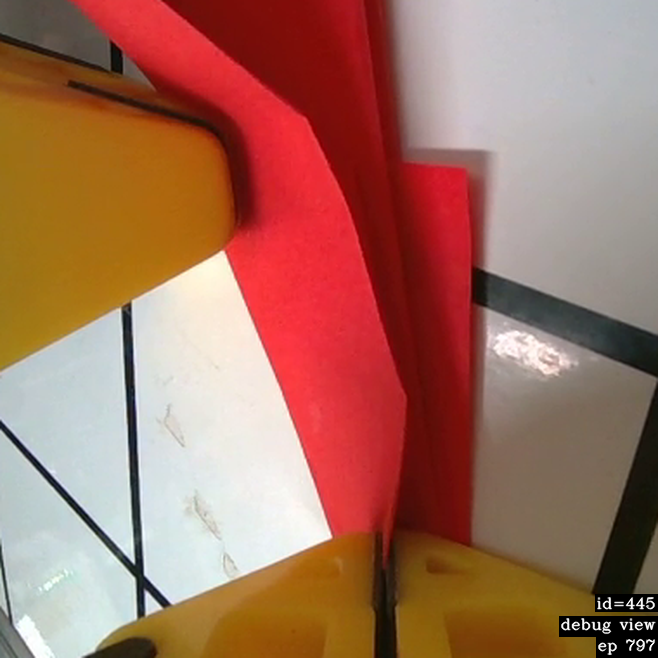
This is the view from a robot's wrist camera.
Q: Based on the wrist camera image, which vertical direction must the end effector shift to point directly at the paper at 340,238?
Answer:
up
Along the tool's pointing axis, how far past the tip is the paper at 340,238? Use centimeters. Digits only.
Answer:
0.6
